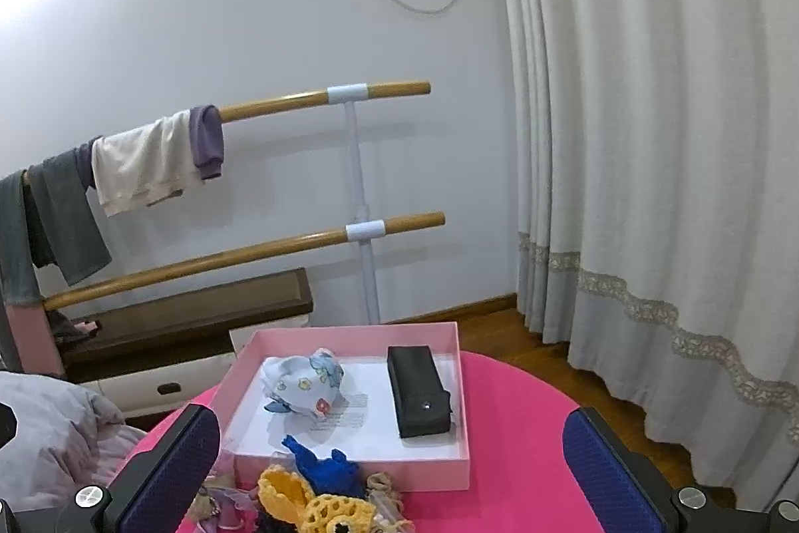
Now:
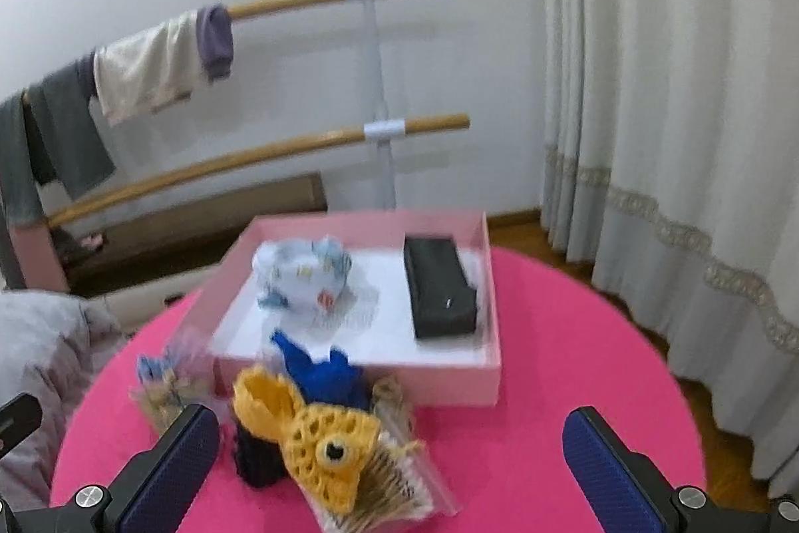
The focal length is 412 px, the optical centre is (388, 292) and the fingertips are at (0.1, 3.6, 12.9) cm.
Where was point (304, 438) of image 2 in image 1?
[317, 520]
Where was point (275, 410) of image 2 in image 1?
[292, 499]
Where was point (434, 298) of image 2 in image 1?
[415, 403]
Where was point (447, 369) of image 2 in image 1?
[427, 462]
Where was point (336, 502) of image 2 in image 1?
out of view
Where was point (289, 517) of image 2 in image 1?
out of view
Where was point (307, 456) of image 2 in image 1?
out of view
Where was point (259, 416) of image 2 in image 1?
[281, 504]
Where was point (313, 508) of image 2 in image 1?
out of view
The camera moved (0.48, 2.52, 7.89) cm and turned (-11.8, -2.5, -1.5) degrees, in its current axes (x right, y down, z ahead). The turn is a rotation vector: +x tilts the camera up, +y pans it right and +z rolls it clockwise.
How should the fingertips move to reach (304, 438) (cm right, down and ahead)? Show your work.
In image 1: (317, 520)
Lens distortion: too large to triangulate
Depth by eye ~ 22.7 cm
Right of the camera ~ -5.0 cm
Down from the camera ~ 8.5 cm
Offset = (right, down, depth) - fingertips = (-5.0, 8.5, 22.7) - (0.1, 3.6, 12.9) = (-5.1, 4.9, 9.8) cm
Between the fingers? no
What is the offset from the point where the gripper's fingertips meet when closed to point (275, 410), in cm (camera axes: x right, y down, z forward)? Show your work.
In image 1: (292, 499)
Lens distortion: too large to triangulate
Depth by eye ~ 25.5 cm
Right of the camera ~ -7.4 cm
Down from the camera ~ 7.8 cm
Offset = (right, down, depth) - fingertips = (-7.4, 7.8, 25.5) - (0.1, 3.6, 12.9) = (-7.5, 4.2, 12.6) cm
Between the fingers? no
